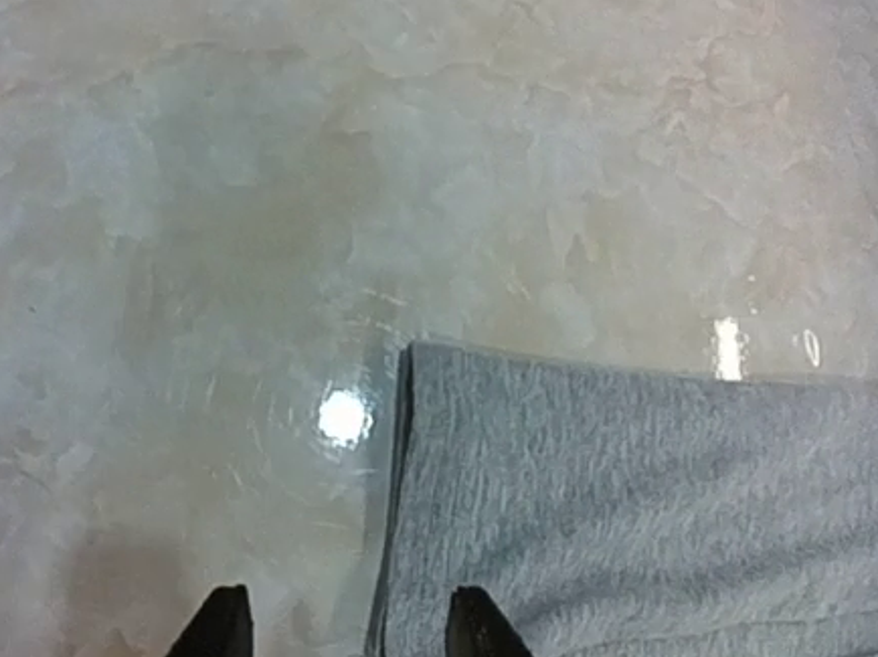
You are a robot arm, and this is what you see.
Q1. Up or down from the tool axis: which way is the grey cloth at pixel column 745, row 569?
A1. Down.

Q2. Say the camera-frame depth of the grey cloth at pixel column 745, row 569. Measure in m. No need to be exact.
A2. Roughly 0.21 meters.

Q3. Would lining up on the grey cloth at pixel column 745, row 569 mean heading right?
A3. Yes.

